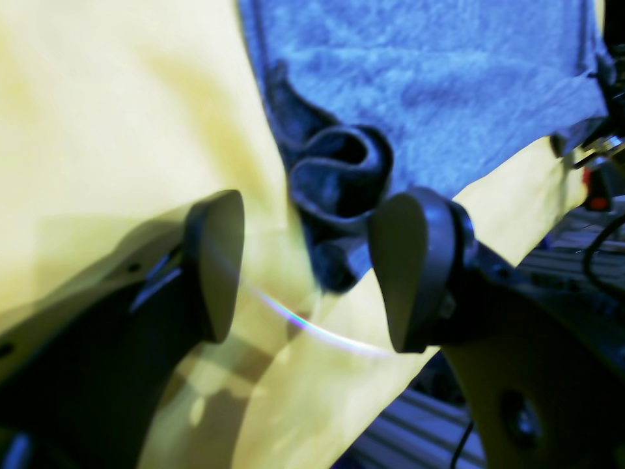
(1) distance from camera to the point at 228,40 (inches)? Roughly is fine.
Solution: roughly 4 in
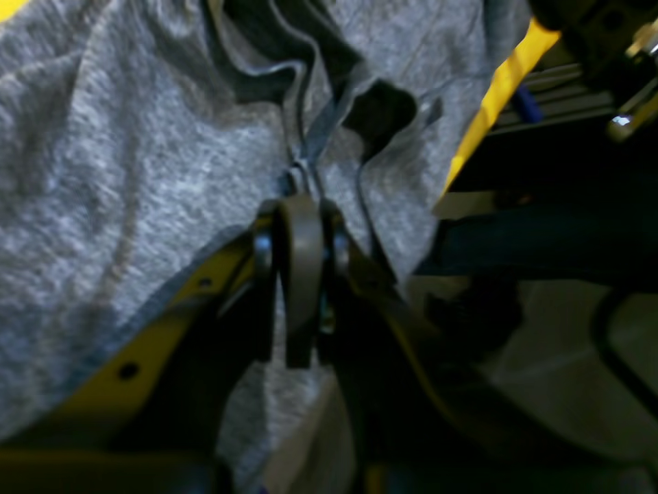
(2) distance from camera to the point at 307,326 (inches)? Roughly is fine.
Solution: roughly 4 in
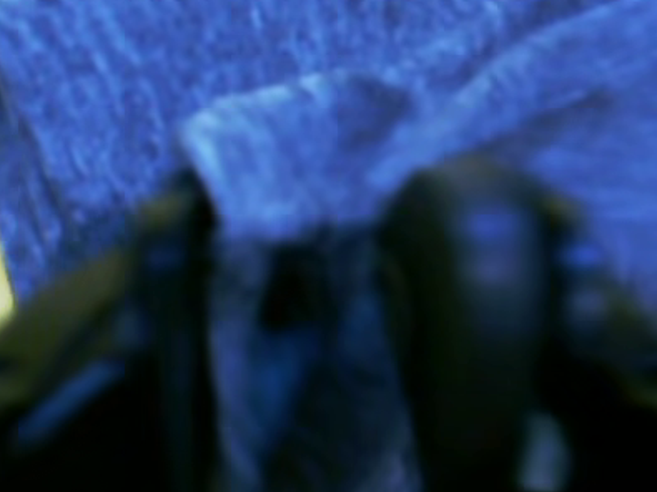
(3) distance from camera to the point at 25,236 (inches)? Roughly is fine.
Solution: roughly 5 in
